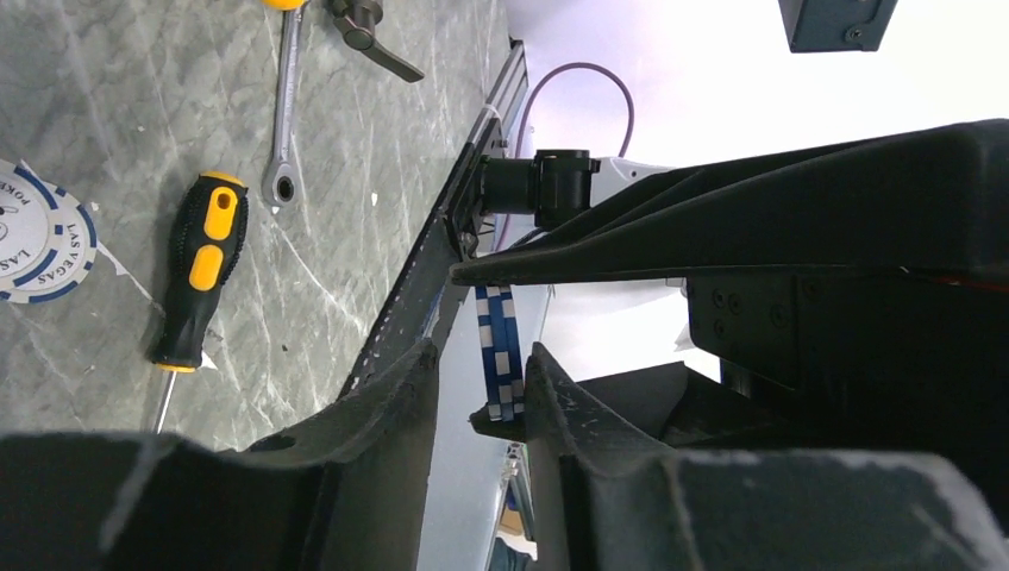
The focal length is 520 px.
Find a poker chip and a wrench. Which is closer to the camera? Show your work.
Poker chip: pixel (30, 219), depth ≈ 15.9 cm
Wrench: pixel (282, 181), depth ≈ 27.1 cm
Compare the depths: 15.9 < 27.1
Closer: poker chip
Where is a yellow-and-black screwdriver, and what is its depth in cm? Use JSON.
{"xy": [212, 220], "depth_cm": 20.9}
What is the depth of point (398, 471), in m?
0.085
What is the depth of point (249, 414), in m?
0.269
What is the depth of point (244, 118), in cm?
25.0
